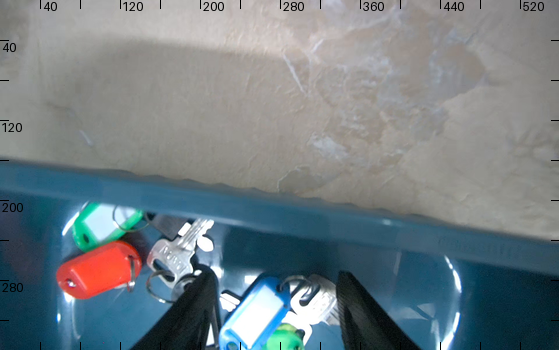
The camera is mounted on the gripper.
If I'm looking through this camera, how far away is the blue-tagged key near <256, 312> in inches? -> 4.0
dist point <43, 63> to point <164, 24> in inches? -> 2.7
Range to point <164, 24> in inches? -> 3.9
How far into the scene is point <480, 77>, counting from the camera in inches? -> 3.9
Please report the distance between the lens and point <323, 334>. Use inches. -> 4.5
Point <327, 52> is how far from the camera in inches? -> 3.9
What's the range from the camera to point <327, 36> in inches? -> 3.9
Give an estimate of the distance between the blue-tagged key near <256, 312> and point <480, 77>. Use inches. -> 6.3
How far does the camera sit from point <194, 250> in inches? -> 4.2
